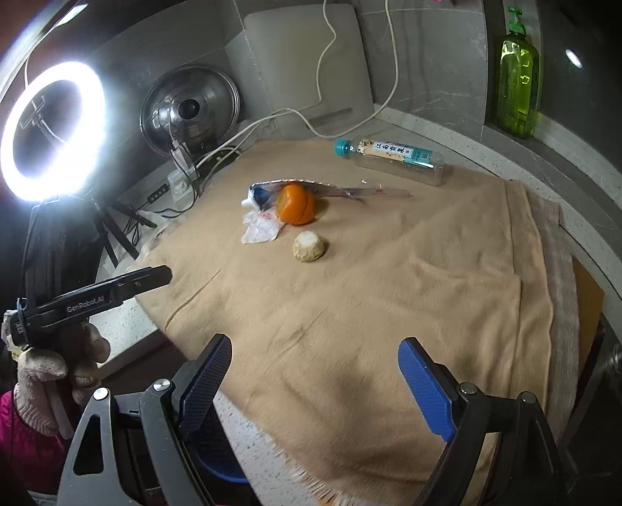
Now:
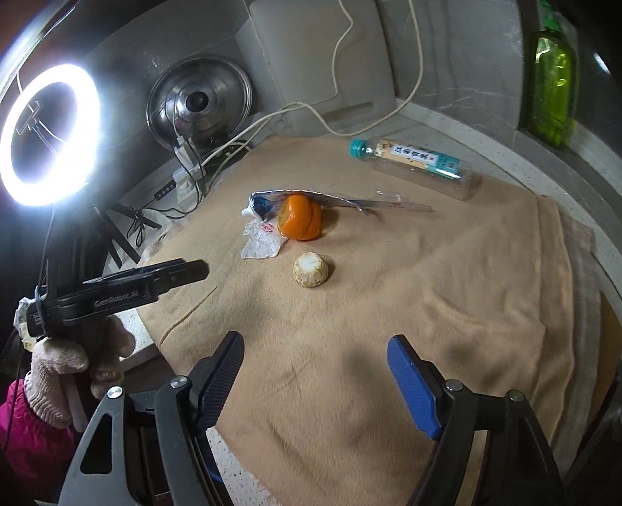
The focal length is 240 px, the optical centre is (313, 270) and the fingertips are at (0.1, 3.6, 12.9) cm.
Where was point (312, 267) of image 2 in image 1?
[310, 242]
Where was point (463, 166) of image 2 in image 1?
[435, 157]
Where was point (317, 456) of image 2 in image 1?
[333, 404]
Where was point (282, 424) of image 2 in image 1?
[295, 378]
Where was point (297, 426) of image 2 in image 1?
[311, 378]
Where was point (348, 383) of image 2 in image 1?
[354, 335]
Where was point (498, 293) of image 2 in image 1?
[474, 255]
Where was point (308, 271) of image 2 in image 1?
[307, 246]
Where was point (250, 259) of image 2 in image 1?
[250, 244]
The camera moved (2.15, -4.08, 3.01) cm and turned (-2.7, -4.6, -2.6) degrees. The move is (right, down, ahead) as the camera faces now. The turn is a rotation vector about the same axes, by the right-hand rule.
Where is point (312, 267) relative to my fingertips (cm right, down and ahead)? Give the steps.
Same point in image 1: (310, 242)
Lens distortion: small
Corrected for the turn = (310, 242) rotated by (2.7, 4.6, 2.6) degrees = (331, 231)
Disparity in y = 231 − 267 = -36 px
Pixels from centre = 231 − 270 = -39 px
Depth = (focal length × move down − pixels from centre × move ahead) / disparity = (240 × (-4.08) − (-39) × 3.01) / (-36) = (-979.2 − (-117.39)) / (-36) = -861.81 / (-36) = 23.9 cm
Right of the camera = (x − centre x) × depth / focal length = (312 − 313) × 23.9 / 240 = -0.1 cm
Down from the camera = (y − centre y) × depth / focal length = (267 − 270) × 23.9 / 240 = -0.3 cm
Offset = (right, down, depth) − fingertips = (-0.1, -0.3, 23.9) − (0.1, 3.6, 12.9) = (-0.2, -3.9, 11.0) cm
Would the fingertips close on that exact spot? no
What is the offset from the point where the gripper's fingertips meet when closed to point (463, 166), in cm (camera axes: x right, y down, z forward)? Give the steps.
Same point in image 1: (435, 157)
Lens distortion: too large to triangulate
Depth ≈ 23.3 cm
Right of the camera ≈ 18.6 cm
Down from the camera ≈ -12.8 cm
Offset = (right, down, depth) − fingertips = (18.6, -12.8, 23.3) − (0.1, 3.6, 12.9) = (18.5, -16.4, 10.4) cm
Would the fingertips close on that exact spot? no
